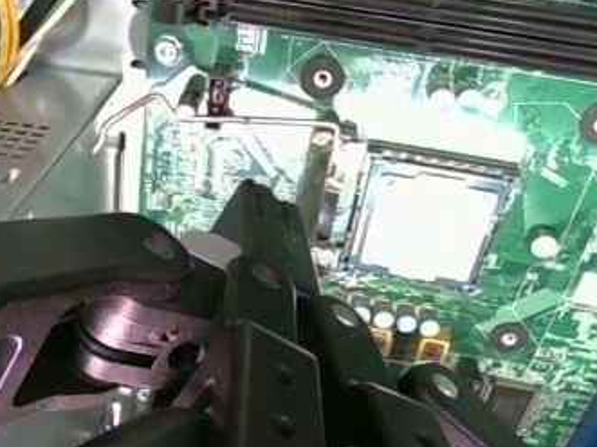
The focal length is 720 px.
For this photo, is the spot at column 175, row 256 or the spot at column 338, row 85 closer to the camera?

the spot at column 175, row 256

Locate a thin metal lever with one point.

column 228, row 119

